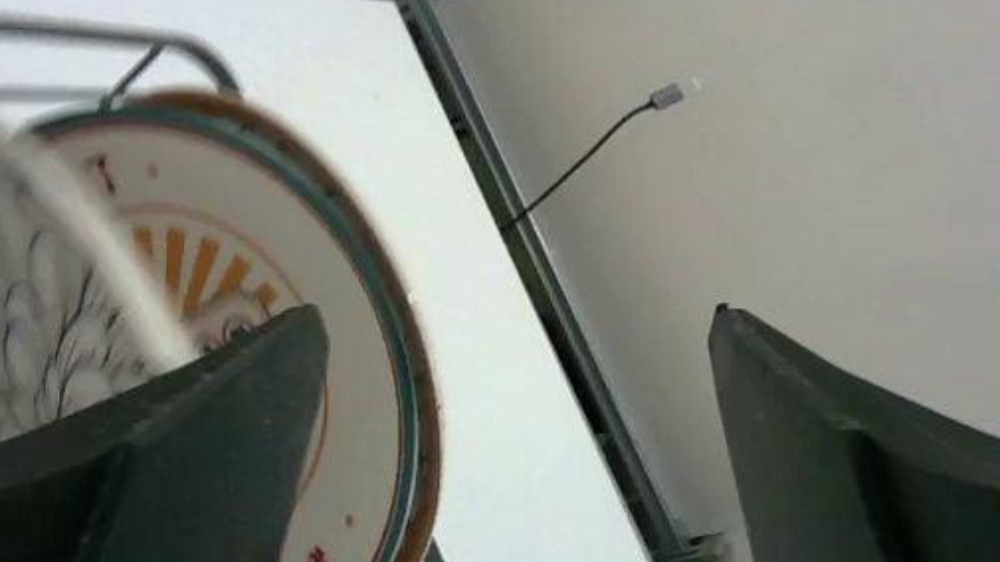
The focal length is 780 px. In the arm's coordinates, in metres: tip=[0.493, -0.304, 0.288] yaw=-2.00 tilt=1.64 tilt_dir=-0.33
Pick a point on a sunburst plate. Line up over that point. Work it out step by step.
Sunburst plate: pixel (204, 238)
Where the gripper would land: below the picture
Gap right in the picture ≈ -0.013 m
Gap up in the picture ≈ 0.084 m
Picture right, in the arm's axes = (cos(yaw), sin(yaw)) = (cos(-2.00), sin(-2.00)) = (-0.416, -0.909)
Picture up, in the arm's axes = (-sin(yaw), cos(yaw)) = (0.909, -0.416)
Move = gap right × picture right + gap up × picture up = -0.013 × (-0.416, -0.909) + 0.084 × (0.909, -0.416) = (0.082, -0.023) m
Target = tip + move = (0.493, -0.304) + (0.082, -0.023) = (0.575, -0.327) m
Length of the move = √(0.082² + (-0.023)²) = 0.085 m
Lined up already (within 0.02 m)? 0.085 ≥ 0.02, so no
